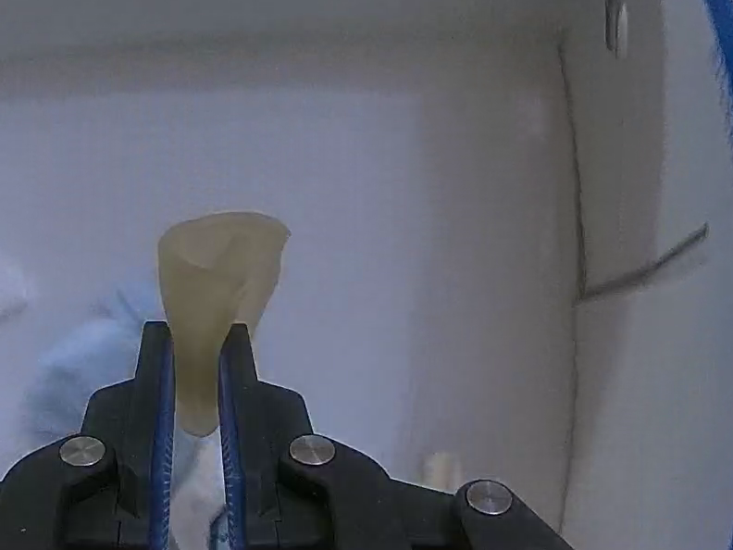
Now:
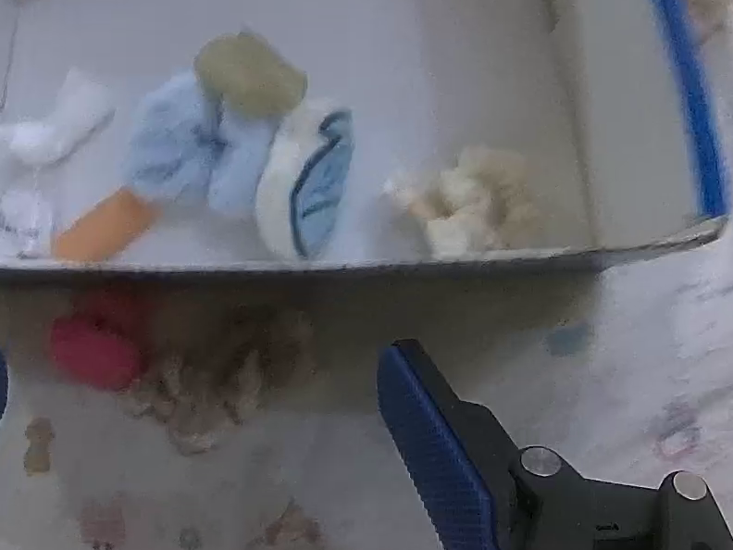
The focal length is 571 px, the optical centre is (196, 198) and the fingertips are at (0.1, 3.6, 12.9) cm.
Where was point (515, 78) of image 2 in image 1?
[520, 359]
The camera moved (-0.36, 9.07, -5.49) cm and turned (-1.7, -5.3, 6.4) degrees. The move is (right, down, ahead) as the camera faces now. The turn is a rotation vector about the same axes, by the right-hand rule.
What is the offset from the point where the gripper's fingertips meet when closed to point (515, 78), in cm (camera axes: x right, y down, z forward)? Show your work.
Same point in image 1: (520, 359)
Lens distortion: too large to triangulate
Estimated depth ~ 21.8 cm
Right of the camera ~ 14.0 cm
Down from the camera ~ -5.3 cm
Offset = (right, down, depth) - fingertips = (14.0, -5.3, 21.8) - (0.1, 3.6, 12.9) = (13.9, -8.9, 8.9) cm
Would the fingertips close on that exact spot? no
